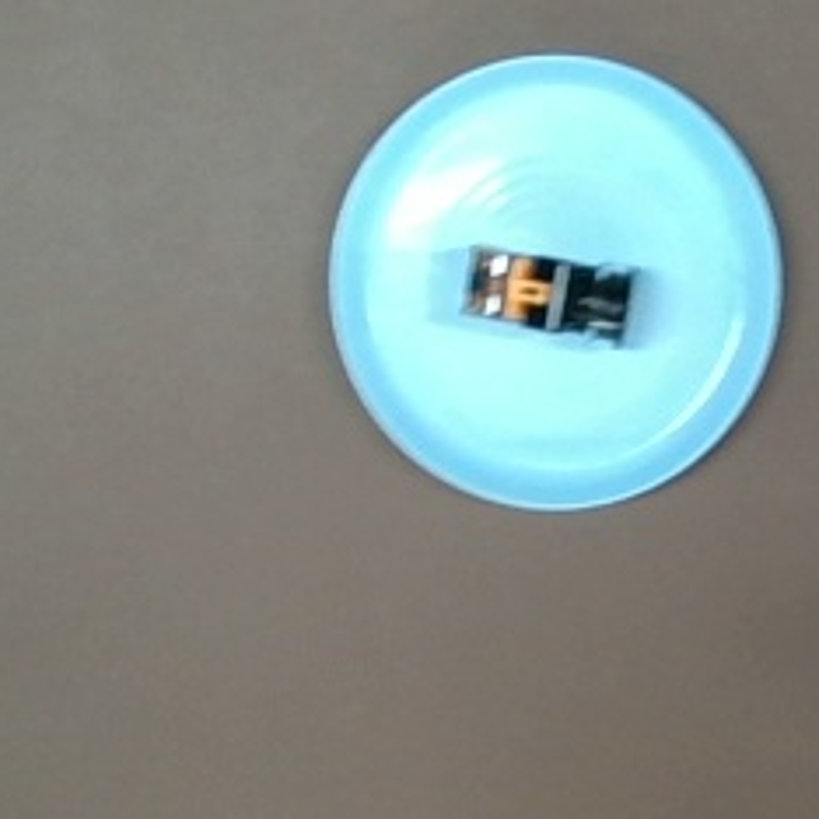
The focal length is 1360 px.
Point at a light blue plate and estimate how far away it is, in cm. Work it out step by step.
Location: (572, 159)
Endpoints: (554, 57), (554, 509)
Span in the image = 509 - 57 = 452 px
True span: about 18.5 cm
Distance from the camera = focal length * true span / span in the image = 1360 * 18.5 / 452 = 55.7 cm
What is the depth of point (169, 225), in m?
0.58
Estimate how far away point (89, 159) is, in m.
0.57
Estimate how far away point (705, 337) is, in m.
0.58
